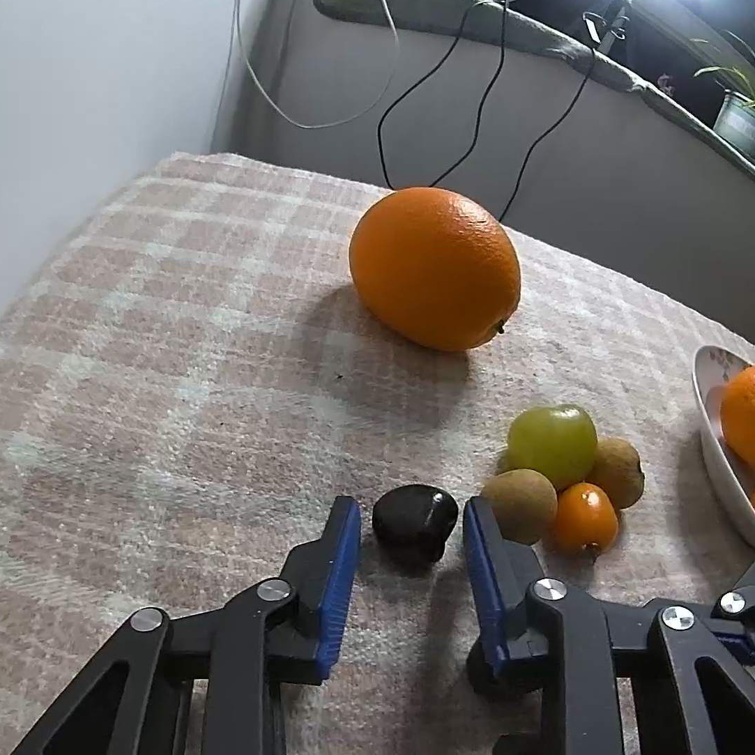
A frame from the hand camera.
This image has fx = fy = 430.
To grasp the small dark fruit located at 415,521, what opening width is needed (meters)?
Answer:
0.023
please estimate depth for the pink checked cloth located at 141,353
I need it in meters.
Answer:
0.134
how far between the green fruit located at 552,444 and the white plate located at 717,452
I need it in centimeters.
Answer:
8.8
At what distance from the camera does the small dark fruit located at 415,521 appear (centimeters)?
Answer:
11.4
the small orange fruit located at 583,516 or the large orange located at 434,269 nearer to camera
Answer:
small orange fruit
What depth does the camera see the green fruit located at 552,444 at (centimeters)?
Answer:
14.4
